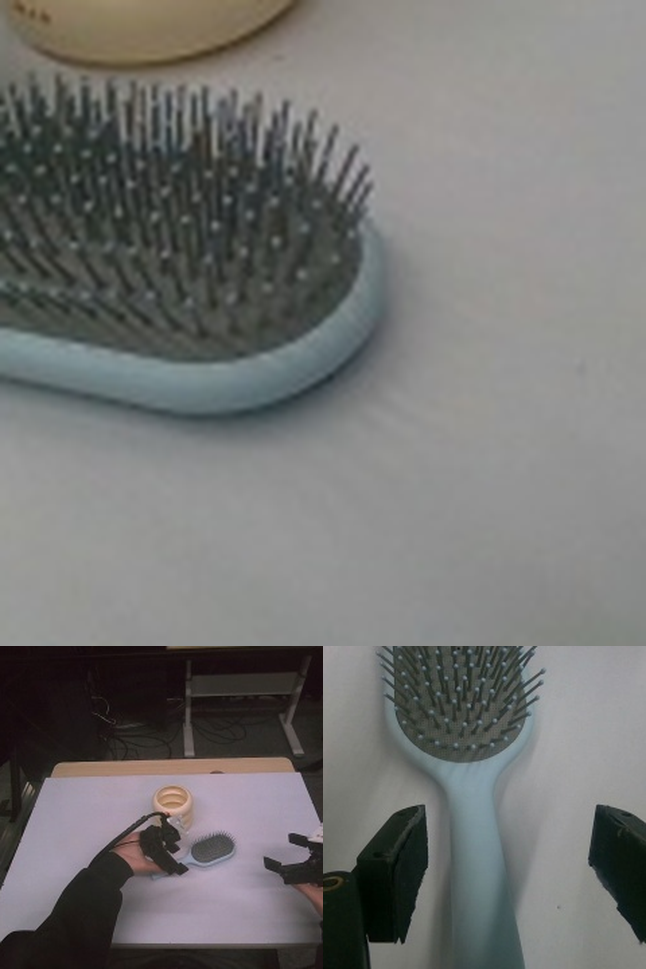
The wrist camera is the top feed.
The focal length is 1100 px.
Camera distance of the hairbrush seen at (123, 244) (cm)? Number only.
22.4
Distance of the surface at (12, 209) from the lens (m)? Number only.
0.232
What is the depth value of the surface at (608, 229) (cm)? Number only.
25.6
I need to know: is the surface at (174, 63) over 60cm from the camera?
no
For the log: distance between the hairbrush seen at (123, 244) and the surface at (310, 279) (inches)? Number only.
1.5
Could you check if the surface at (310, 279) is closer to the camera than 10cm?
no
